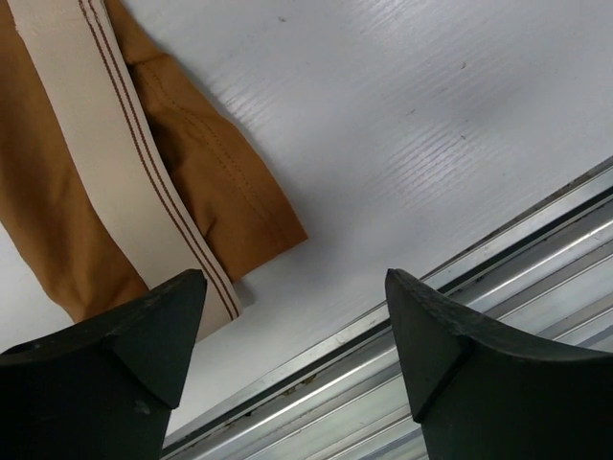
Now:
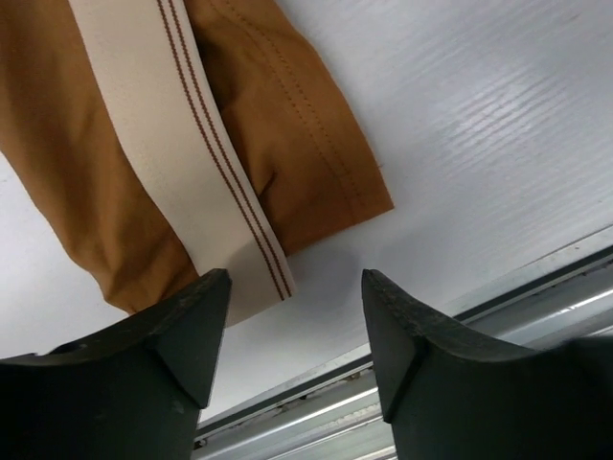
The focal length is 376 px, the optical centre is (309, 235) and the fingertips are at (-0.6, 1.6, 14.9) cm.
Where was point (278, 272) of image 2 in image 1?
[226, 296]
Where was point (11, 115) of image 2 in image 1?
[5, 189]
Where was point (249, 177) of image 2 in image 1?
[195, 222]
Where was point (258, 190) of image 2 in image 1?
[203, 231]
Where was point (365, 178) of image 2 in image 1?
[284, 217]
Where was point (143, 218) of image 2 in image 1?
[110, 260]
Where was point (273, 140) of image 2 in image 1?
[211, 193]
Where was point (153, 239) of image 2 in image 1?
[119, 277]
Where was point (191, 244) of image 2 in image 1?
[150, 280]
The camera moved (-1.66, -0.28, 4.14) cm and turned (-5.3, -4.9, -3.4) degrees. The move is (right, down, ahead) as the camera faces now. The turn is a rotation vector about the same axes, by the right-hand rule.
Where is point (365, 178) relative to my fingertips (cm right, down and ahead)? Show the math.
Same point in image 1: (284, 217)
Lens distortion: small
Corrected for the turn = (284, 217) rotated by (5.3, 4.9, 3.4) degrees = (318, 181)
Shift in x = 318 - 365 = -47 px
Pixels from centre = 318 - 309 = 9 px
Depth = (focal length × move right - pixels from centre × move ahead) / shift = (376 × (-1.66) - 9 × 4.14) / (-47) = (-624.16 - 37.26) / (-47) = -661.42 / (-47) = 14.1 cm
Right of the camera = (x - centre x) × depth / focal length = (365 - 309) × 14.1 / 376 = 2.1 cm
Down from the camera = (y - centre y) × depth / focal length = (178 - 235) × 14.1 / 376 = -2.1 cm
Offset = (right, down, depth) - fingertips = (2.1, -2.1, 14.1) - (-0.6, 1.6, 14.9) = (2.7, -3.7, -0.8) cm
Between the fingers? no
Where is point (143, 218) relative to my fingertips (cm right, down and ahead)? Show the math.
Same point in image 1: (110, 260)
Lens distortion: small
Corrected for the turn = (110, 260) rotated by (5.3, 4.9, 3.4) degrees = (149, 214)
Shift in x = 149 - 143 = 6 px, too small to triangulate
Depth ≈ 14.3 cm
Right of the camera = (x - centre x) × depth / focal length = (143 - 309) × 14.3 / 376 = -6.3 cm
Down from the camera = (y - centre y) × depth / focal length = (218 - 235) × 14.3 / 376 = -0.6 cm
Offset = (right, down, depth) - fingertips = (-6.3, -0.6, 14.3) - (-0.6, 1.6, 14.9) = (-5.7, -2.2, -0.6) cm
Between the fingers? no
